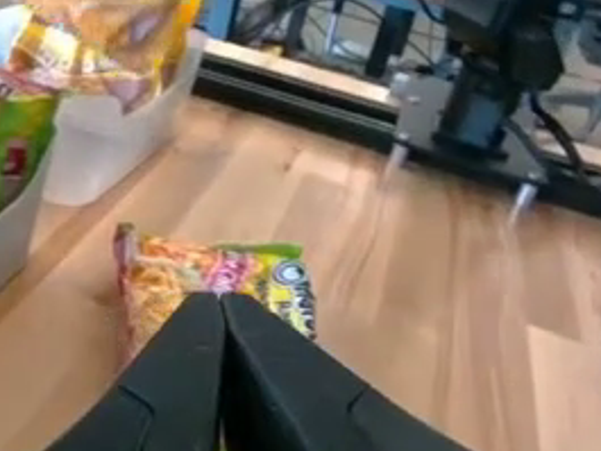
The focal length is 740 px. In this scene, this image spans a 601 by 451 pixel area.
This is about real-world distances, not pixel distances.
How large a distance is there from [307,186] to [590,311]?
20.7 cm

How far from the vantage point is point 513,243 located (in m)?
0.58

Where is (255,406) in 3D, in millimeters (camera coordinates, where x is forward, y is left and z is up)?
(83, 5, -20)

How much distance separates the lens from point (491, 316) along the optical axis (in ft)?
1.59

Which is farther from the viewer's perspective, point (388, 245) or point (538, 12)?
point (538, 12)

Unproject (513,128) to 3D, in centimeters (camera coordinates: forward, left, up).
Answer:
(67.9, -18.0, 8.5)

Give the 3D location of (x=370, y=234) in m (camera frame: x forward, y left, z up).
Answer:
(0.536, -0.047, -0.006)

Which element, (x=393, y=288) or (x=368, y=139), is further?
(x=368, y=139)

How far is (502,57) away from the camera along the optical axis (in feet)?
2.02

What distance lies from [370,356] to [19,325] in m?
0.19

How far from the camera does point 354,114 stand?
71.1 cm

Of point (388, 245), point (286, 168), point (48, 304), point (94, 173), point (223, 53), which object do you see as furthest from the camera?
point (223, 53)

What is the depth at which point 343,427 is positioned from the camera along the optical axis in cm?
6.9

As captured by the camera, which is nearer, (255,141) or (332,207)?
(332,207)

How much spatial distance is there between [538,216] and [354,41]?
2.36 meters

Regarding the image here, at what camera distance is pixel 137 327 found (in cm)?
33.8

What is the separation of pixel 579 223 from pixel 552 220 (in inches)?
1.00

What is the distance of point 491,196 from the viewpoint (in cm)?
65.0

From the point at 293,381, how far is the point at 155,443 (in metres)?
0.02

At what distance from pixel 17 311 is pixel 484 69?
43.7cm

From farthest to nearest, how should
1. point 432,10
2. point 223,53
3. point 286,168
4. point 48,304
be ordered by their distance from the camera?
1. point 432,10
2. point 223,53
3. point 286,168
4. point 48,304

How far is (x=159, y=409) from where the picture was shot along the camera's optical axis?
68 millimetres

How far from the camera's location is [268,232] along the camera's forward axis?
50.1 centimetres
